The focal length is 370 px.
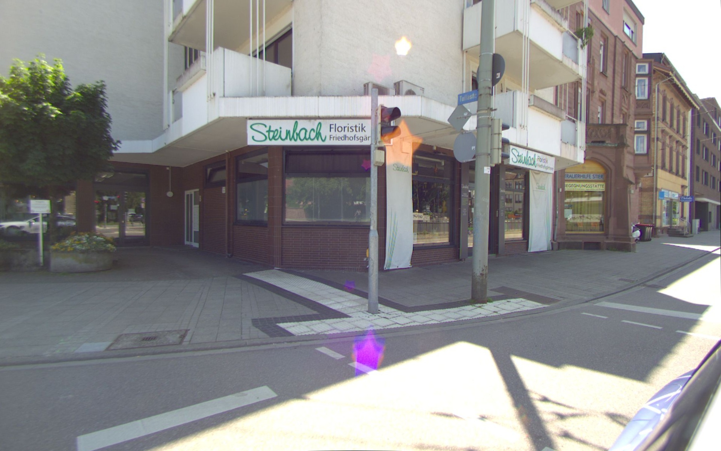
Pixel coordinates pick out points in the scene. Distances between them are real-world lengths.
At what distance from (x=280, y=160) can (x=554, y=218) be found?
474 inches

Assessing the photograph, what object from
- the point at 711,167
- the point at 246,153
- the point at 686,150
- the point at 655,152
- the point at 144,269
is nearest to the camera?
the point at 144,269

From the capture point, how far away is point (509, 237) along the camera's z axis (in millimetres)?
13676

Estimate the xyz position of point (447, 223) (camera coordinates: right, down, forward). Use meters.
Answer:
(2.82, 0.06, 11.43)

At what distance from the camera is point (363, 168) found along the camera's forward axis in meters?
10.2

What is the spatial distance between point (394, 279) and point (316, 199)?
2907 mm

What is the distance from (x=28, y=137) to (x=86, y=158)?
4.27 ft

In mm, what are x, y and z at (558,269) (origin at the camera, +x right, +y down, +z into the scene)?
(5665, 1295, 10407)

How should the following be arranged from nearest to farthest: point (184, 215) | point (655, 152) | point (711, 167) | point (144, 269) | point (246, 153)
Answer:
point (144, 269), point (246, 153), point (184, 215), point (655, 152), point (711, 167)

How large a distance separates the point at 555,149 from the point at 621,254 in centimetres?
599

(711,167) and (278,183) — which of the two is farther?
(711,167)

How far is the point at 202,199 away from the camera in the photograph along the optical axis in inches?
539

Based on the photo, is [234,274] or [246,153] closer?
[234,274]

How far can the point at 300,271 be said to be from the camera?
356 inches

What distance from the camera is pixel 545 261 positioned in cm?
1183

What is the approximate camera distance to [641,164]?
24.0 meters

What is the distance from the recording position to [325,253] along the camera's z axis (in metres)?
9.47

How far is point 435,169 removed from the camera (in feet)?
43.8

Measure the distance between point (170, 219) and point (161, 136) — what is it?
5.11 metres

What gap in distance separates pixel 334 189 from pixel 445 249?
3.85 meters

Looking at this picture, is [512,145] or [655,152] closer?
[512,145]

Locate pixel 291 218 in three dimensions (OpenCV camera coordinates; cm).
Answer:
(-167, -7, 968)

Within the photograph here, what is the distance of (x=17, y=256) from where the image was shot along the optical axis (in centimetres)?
880
